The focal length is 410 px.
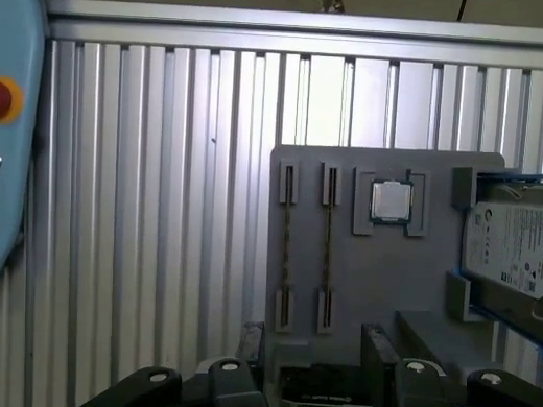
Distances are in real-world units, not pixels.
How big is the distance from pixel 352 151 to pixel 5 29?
294 millimetres

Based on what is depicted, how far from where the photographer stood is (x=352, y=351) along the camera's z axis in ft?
1.205

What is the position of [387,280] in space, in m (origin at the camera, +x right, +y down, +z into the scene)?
(0.104, 0.068, 0.363)

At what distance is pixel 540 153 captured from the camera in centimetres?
36.0

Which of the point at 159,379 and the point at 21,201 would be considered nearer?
the point at 159,379

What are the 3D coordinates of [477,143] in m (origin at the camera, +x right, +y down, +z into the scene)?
(0.184, -0.053, 0.361)

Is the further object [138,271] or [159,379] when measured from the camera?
[138,271]

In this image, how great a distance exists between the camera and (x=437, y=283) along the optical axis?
362mm

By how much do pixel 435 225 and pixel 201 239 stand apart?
0.209 m

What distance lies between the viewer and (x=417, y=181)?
0.348 metres

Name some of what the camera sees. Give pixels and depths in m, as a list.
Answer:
- CPU (391, 202): 0.348 m
- ram (327, 255): 0.361 m
- gray fixture (377, 276): 0.363 m

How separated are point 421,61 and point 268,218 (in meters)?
0.194

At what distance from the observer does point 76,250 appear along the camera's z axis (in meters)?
0.378

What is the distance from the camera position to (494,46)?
35.7 centimetres

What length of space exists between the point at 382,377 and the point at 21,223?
36.4cm

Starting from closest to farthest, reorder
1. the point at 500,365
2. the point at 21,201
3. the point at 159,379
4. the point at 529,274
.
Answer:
the point at 159,379, the point at 529,274, the point at 21,201, the point at 500,365

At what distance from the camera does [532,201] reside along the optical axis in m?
0.263

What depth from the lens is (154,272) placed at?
1.228 ft
